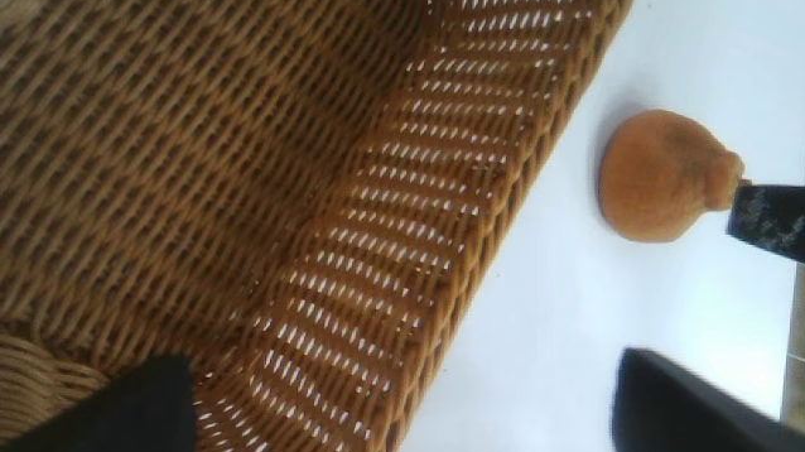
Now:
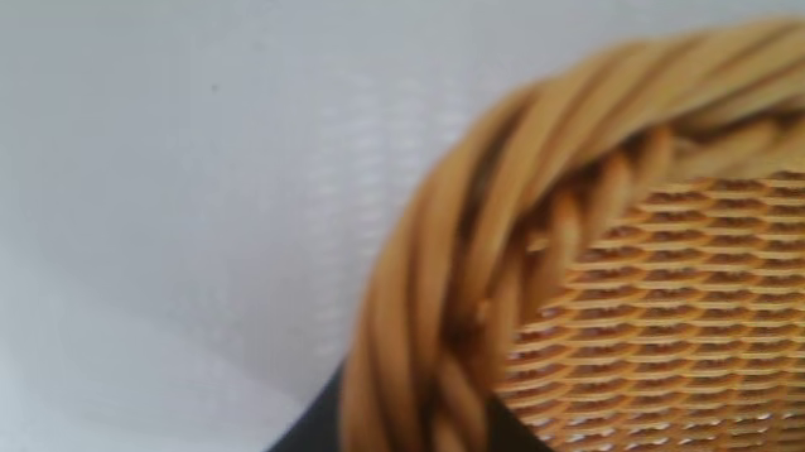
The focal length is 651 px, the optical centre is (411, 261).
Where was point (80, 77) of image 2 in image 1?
out of view
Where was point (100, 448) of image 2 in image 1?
out of view
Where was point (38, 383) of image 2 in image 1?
out of view
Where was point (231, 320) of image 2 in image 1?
out of view
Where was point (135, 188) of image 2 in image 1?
out of view
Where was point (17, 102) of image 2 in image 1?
out of view
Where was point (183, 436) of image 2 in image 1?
out of view
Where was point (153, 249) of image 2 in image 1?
out of view
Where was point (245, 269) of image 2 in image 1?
out of view
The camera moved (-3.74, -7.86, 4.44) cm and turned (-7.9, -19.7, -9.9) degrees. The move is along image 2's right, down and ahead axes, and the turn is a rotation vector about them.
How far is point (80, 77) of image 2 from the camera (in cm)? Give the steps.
Same point in image 1: out of view, so can't triangulate
Depth ~ 15.1 cm
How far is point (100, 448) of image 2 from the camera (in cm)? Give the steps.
Same point in image 1: out of view, so can't triangulate
Depth ~ 17.8 cm
